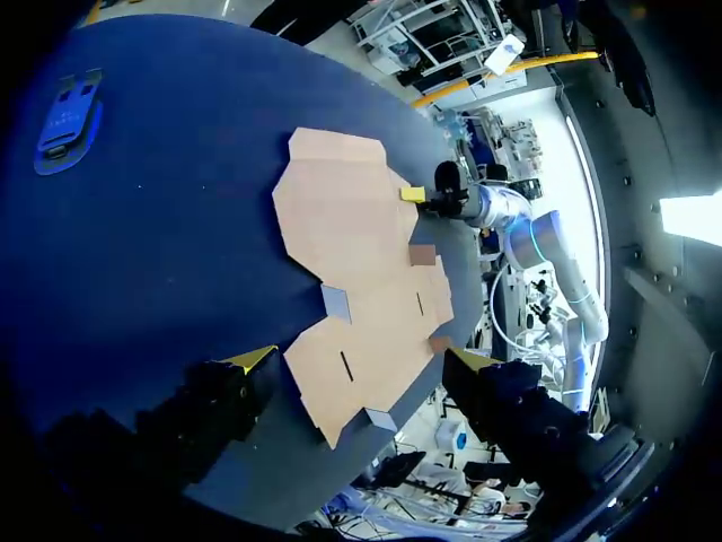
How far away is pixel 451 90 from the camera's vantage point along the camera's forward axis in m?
0.840

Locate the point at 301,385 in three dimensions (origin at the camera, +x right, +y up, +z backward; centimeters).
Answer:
(-6.2, -12.1, -21.3)

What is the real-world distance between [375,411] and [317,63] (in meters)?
0.541

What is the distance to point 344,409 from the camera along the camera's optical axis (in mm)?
250

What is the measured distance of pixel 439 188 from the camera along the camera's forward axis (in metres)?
0.445

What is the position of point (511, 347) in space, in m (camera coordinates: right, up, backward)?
(1.057, -0.584, -1.387)

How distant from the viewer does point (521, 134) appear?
3.447m

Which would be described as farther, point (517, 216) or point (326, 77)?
point (517, 216)

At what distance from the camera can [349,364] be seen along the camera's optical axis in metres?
0.268

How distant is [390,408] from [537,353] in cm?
144.3

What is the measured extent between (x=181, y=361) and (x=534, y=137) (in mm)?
5420

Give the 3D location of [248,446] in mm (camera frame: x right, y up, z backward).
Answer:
(-108, -171, -156)

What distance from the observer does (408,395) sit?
36.0cm

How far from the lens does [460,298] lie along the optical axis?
0.588 metres

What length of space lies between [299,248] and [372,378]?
0.195m

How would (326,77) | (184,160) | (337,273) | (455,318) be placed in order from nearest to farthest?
(184,160) < (337,273) < (326,77) < (455,318)

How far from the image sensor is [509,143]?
3.660 meters

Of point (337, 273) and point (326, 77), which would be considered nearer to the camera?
point (337, 273)

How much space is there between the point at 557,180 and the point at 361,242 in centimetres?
504.2

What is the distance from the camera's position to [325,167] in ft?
0.909

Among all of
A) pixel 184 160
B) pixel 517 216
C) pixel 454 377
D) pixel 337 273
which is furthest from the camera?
pixel 517 216

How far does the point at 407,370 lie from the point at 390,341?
7.2cm

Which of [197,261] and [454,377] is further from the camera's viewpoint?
[197,261]
